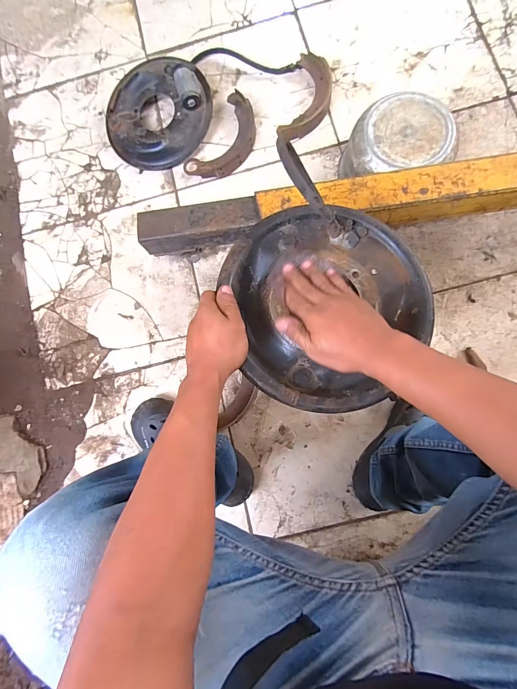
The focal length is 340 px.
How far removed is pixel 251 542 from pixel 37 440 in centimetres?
62.7

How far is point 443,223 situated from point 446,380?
1.924 ft

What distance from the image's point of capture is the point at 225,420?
28.11 inches

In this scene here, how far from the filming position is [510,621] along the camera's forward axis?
11.57 inches

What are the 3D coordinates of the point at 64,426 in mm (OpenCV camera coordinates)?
(-437, 183, 763)

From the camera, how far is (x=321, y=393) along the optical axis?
15.93 inches

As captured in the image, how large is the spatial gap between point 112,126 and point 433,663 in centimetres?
107.5

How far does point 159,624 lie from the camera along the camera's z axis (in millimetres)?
214

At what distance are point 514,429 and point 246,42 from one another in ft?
3.41

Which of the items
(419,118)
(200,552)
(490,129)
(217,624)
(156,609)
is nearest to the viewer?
(156,609)

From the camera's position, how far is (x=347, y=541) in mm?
662

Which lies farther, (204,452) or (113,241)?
(113,241)

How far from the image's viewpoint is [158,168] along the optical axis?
820mm

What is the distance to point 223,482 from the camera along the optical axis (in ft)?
1.85

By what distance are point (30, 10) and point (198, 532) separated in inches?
53.85

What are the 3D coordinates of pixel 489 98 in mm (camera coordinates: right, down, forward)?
(523, -559, 770)

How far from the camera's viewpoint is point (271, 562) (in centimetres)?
34.0

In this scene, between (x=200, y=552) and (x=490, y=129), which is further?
(x=490, y=129)

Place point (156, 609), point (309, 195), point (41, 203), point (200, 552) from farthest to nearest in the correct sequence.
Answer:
point (41, 203), point (309, 195), point (200, 552), point (156, 609)

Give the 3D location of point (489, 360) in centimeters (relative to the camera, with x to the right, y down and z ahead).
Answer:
(47.3, 3.2, 69.4)

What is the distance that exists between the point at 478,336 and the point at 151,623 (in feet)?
2.43

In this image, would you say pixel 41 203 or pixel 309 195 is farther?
pixel 41 203

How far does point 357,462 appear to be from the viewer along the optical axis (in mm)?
681
